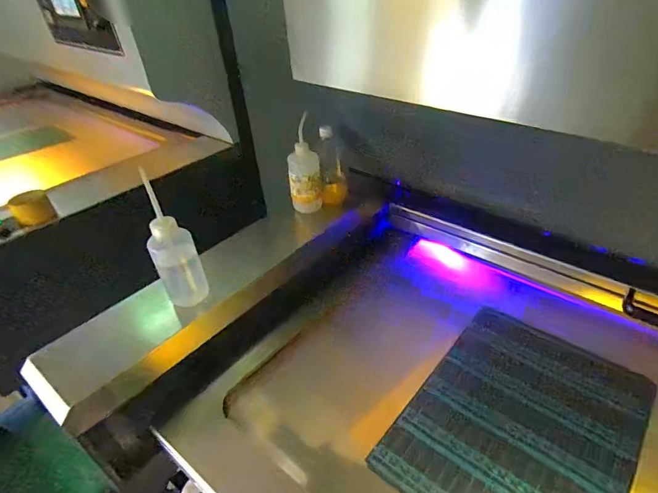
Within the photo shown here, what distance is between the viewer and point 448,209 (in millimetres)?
1161

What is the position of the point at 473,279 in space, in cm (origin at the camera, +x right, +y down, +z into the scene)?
(42.2, 9.7, 119.3)

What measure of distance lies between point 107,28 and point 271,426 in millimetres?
1233

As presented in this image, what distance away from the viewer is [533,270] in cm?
112.2

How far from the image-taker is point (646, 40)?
1353 mm

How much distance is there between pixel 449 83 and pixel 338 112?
1.769 meters

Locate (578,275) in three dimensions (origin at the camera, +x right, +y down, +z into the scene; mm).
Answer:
(658, 78, 1059)

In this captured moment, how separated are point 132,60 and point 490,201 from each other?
1.070m

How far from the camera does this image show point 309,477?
81.8 centimetres

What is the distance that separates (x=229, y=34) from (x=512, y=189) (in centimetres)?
99.9

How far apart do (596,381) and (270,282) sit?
677mm

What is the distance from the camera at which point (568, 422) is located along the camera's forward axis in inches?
28.66

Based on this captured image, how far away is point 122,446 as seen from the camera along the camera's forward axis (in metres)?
0.820

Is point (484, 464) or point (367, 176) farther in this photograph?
point (367, 176)

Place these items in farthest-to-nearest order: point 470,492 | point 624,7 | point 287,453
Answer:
1. point 624,7
2. point 287,453
3. point 470,492

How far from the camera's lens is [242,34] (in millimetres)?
1389

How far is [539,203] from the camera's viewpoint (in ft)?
3.527

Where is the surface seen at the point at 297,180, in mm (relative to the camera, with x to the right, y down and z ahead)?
(-72, -158, 1014)

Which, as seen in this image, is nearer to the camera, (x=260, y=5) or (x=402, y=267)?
(x=402, y=267)

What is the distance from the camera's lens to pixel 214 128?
5.019 feet

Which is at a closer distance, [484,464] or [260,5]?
[484,464]

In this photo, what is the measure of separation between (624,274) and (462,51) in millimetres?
1835

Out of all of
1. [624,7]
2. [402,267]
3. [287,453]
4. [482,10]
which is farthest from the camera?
[482,10]
